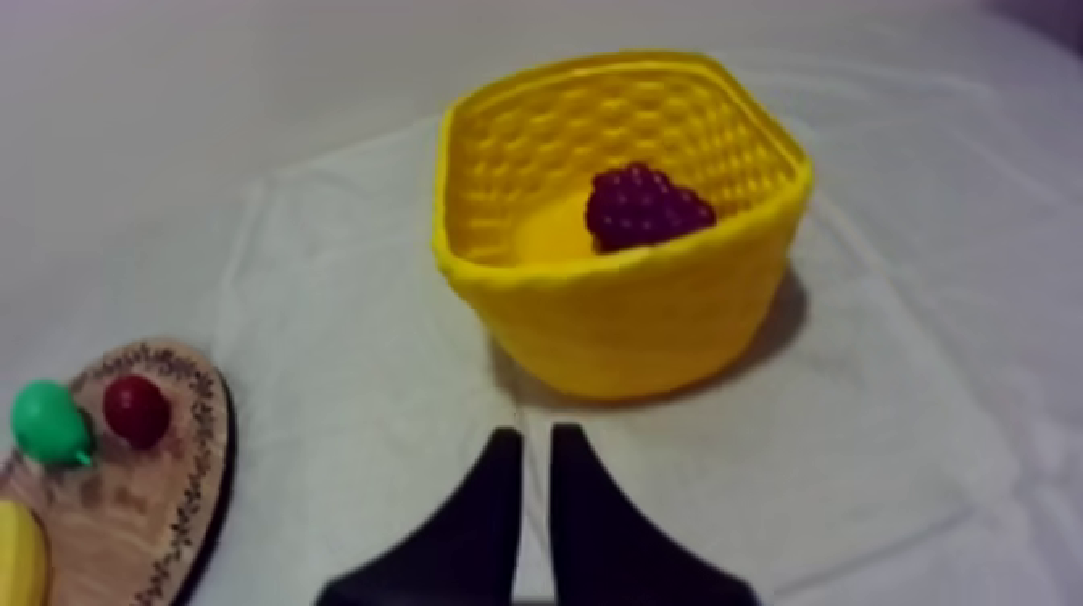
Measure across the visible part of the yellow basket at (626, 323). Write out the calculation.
Actual size ≈ 16.2 cm
Edge pixels: (435, 225), (795, 225)
Size in pixels = 795 - 435 = 360 px
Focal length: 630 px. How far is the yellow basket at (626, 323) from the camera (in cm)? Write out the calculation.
Distance = focal length × actual size / size in pixels = 630 × 16.2 / 360 = 28.4 cm
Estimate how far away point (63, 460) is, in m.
0.36
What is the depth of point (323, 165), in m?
0.60
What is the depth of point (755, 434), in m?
0.29
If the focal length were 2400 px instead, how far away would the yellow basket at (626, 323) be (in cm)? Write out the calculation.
Distance = focal length × actual size / size in pixels = 2400 × 16.2 / 360 = 108.0 cm
